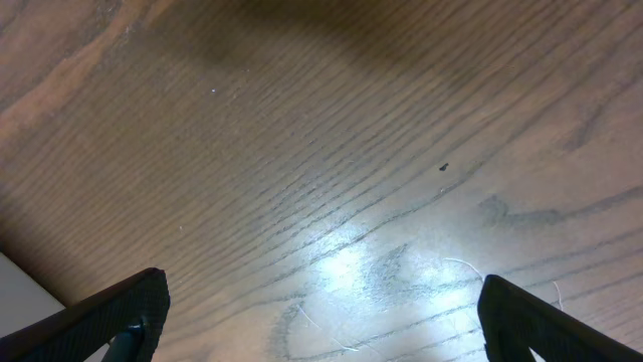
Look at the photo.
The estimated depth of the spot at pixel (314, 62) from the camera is 6.6 inches.
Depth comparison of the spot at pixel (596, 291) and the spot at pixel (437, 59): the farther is the spot at pixel (596, 291).
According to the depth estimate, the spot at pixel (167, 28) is 6.7 inches from the camera.
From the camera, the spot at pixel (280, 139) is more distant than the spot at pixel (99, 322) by 4.4 inches.
